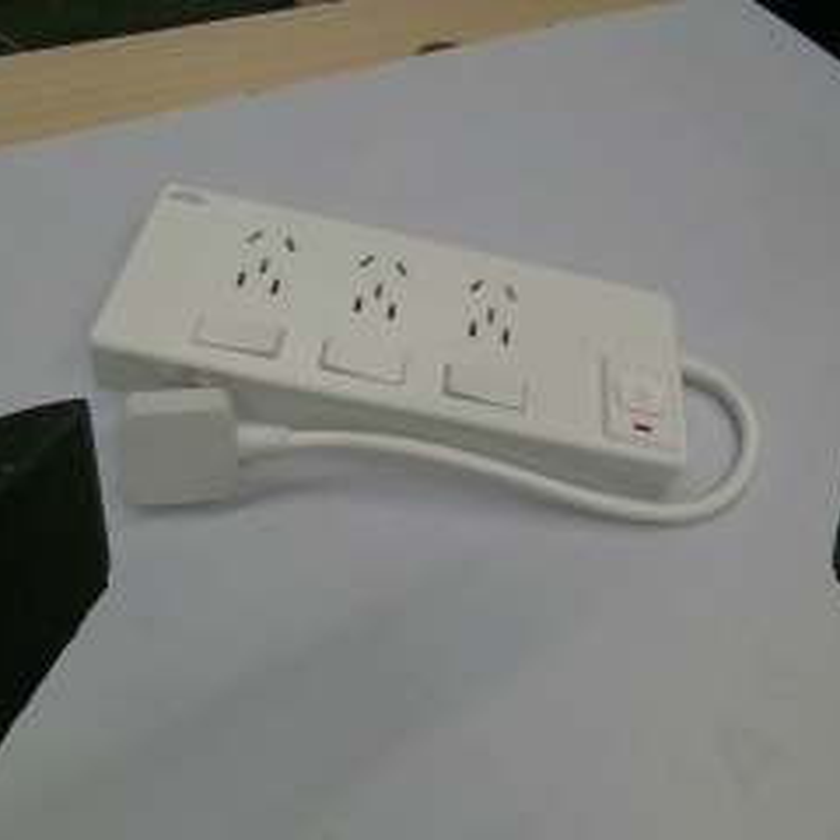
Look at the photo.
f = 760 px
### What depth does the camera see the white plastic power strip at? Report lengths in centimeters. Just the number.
27.7

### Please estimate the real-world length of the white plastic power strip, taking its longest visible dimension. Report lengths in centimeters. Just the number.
21.0

